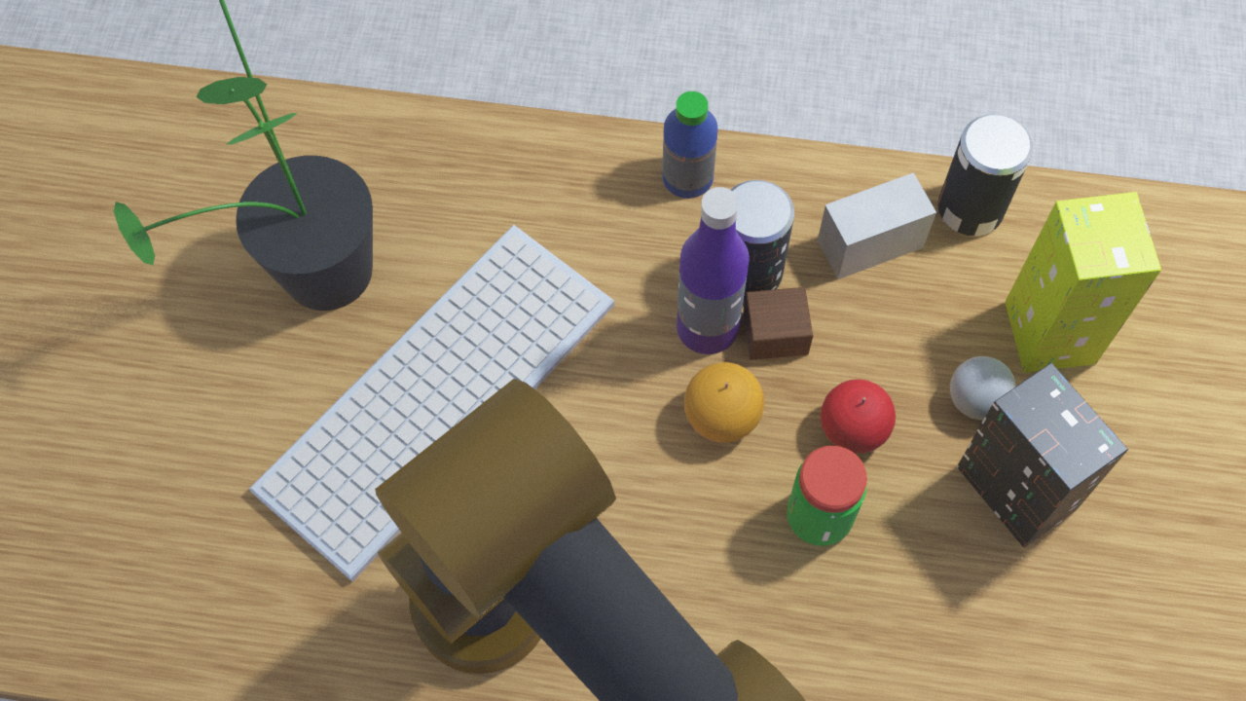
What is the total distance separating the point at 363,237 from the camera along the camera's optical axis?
131.3 cm

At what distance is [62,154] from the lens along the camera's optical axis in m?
1.485

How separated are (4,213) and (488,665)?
2.242 feet

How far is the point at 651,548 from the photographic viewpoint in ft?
4.281

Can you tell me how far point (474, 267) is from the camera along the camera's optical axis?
4.625ft

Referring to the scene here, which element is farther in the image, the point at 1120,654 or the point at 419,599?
the point at 1120,654

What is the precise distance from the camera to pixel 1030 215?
144.4 centimetres

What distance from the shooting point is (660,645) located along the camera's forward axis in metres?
0.835

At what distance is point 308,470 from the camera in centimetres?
132.4

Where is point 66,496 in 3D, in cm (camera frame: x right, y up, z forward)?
(-50.8, -13.3, 133.1)

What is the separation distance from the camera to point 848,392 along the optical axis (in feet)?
4.271

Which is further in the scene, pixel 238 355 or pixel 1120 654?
pixel 238 355

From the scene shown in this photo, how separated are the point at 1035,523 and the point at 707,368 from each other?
315 millimetres

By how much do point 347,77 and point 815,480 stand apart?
54.43 inches

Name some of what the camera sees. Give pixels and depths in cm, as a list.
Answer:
- box [1081,280]: 120.2 cm
- jar [826,496]: 121.4 cm

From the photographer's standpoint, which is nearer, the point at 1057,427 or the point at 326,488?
the point at 1057,427

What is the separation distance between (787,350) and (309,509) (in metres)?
0.462

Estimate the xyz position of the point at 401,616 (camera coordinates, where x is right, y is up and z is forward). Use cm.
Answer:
(-19.5, -23.4, 128.1)
